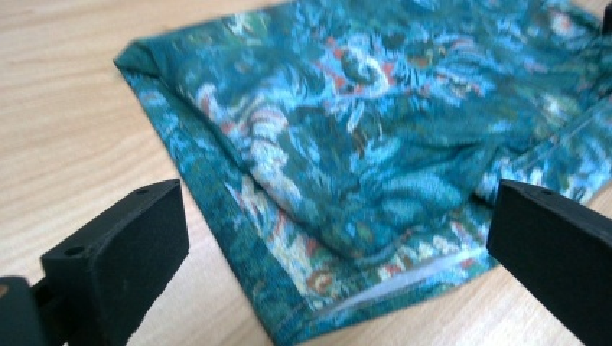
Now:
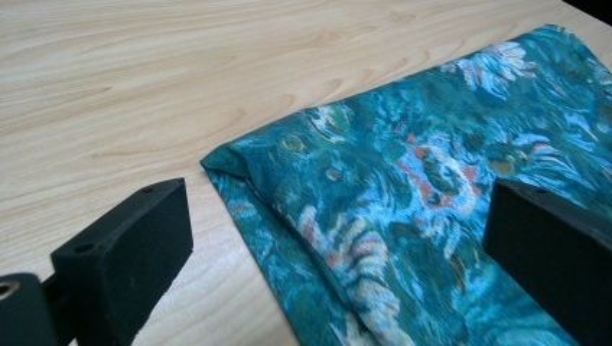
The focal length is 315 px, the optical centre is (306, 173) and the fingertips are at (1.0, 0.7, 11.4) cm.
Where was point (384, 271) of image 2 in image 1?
[278, 136]
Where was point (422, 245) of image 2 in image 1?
[325, 121]
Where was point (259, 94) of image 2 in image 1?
[184, 14]
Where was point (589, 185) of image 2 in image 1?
[503, 70]
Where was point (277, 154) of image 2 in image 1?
[181, 44]
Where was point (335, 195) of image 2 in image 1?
[242, 83]
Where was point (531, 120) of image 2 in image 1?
[459, 25]
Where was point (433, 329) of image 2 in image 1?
[323, 182]
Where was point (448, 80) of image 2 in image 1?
out of view
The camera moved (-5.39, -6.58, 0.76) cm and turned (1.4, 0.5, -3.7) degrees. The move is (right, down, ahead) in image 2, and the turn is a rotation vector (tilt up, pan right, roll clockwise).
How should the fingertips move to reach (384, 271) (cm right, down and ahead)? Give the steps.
In image 1: (278, 136)
Lens distortion: small
Without the rotation = (278, 136) rotated by (-1.4, -0.5, 3.7) degrees = (278, 142)
Parallax in y = 142 - 271 = -129 px
Pixels from centre = 142 - 173 = -31 px
Depth = (focal length * move down - pixels from centre * move ahead) / parallax = (315 * (-6.58) - (-31) * 0.76) / (-129) = (-2072.7 - (-23.56)) / (-129) = -2049.14 / (-129) = 15.9 cm
Right of the camera = (x - centre x) * depth / focal length = (384 - 306) * 15.9 / 315 = 3.9 cm
Down from the camera = (y - centre y) * depth / focal length = (271 - 173) * 15.9 / 315 = 4.9 cm
Offset = (right, down, depth) - fingertips = (3.9, 4.9, 15.9) - (1.0, 0.7, 11.4) = (2.9, 4.2, 4.5) cm
Between the fingers? no
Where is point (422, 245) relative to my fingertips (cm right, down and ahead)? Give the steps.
In image 1: (325, 121)
Lens distortion: small
Without the rotation = (325, 121) rotated by (-1.4, -0.5, 3.7) degrees = (325, 130)
Parallax in y = 130 - 245 = -115 px
Pixels from centre = 130 - 173 = -43 px
Depth = (focal length * move down - pixels from centre * move ahead) / parallax = (315 * (-6.58) - (-43) * 0.76) / (-115) = (-2072.7 - (-32.68)) / (-115) = -2040.02 / (-115) = 17.7 cm
Right of the camera = (x - centre x) * depth / focal length = (422 - 306) * 17.7 / 315 = 6.5 cm
Down from the camera = (y - centre y) * depth / focal length = (245 - 173) * 17.7 / 315 = 4.0 cm
Offset = (right, down, depth) - fingertips = (6.5, 4.0, 17.7) - (1.0, 0.7, 11.4) = (5.5, 3.3, 6.3) cm
Between the fingers? no
